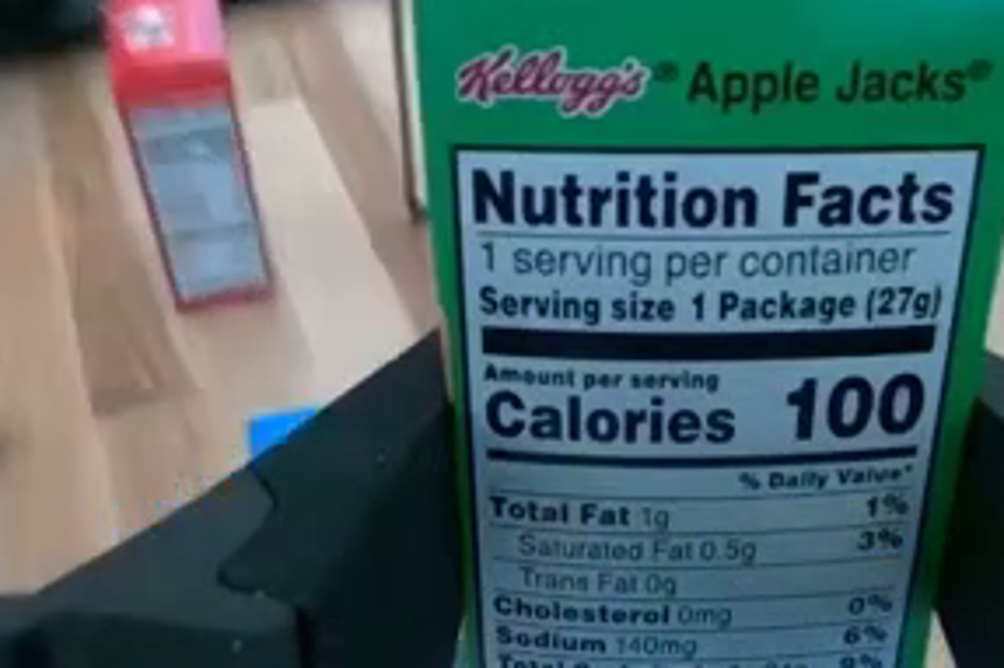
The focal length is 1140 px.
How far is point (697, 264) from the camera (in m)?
0.083
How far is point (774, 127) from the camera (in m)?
0.079
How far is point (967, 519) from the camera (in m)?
0.087
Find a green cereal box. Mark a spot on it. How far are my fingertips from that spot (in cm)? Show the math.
Where the fingertips would meet: pixel (691, 378), depth ≈ 10.9 cm
Green cereal box: pixel (725, 1), depth ≈ 7.5 cm
Forward = object depth − fingertip depth = 7.5 − 10.9 = -3.4 cm
Right of the fingertips ≈ -0.1 cm
Down from the fingertips ≈ -3.1 cm
Distance = √(forward² + right² + down²) = √((-3.4)² + (-0.1)² + (-3.1)²) = 4.6 cm
